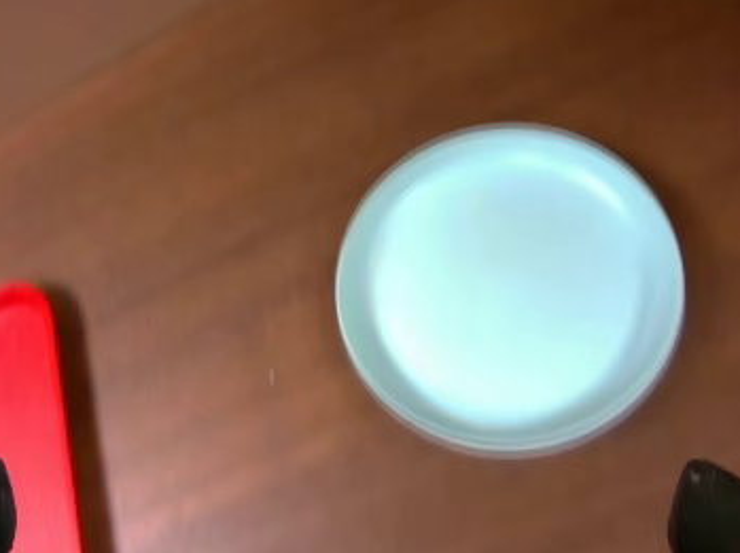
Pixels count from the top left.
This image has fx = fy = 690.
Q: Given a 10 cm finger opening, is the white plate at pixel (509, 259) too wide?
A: Yes.
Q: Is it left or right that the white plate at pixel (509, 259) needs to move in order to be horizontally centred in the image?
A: Left.
